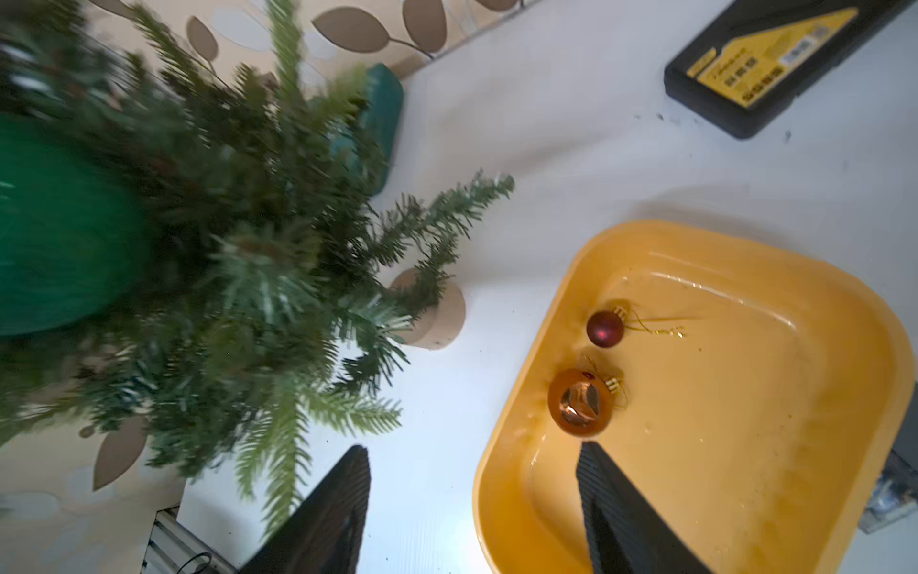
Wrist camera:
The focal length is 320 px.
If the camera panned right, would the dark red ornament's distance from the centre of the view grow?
No

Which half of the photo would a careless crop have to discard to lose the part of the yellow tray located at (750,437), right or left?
Right

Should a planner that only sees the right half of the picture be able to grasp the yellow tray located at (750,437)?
Yes

